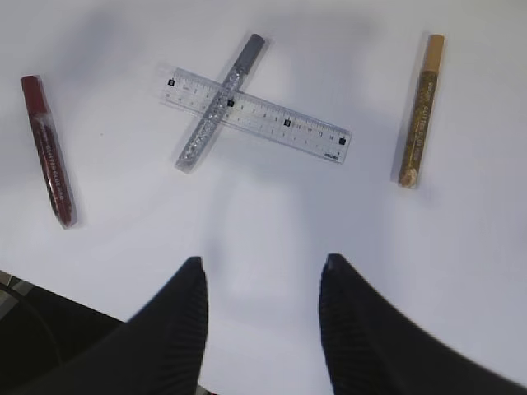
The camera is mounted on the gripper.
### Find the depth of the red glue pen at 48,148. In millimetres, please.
335 mm.

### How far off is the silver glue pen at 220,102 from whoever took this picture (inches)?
13.5 in.

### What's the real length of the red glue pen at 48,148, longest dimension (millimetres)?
130 mm.

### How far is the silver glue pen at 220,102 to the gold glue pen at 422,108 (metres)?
0.169 m.

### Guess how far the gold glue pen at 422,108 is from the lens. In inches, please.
13.3 in.

